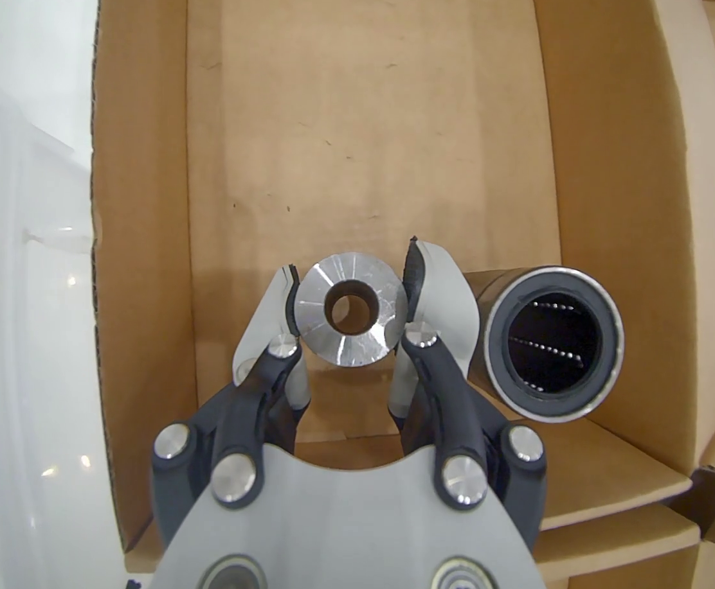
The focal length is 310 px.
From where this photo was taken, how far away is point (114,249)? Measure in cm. Approximately 10.0 cm
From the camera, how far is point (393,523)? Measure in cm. Approximately 5.5 cm
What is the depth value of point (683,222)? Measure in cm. Approximately 10.9 cm
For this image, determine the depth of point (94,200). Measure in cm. Approximately 9.1 cm
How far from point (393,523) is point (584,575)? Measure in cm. Approximately 21.9 cm
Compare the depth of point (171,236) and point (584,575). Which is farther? Point (584,575)
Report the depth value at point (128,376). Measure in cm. Approximately 10.6 cm
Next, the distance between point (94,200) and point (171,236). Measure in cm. Approximately 4.6 cm
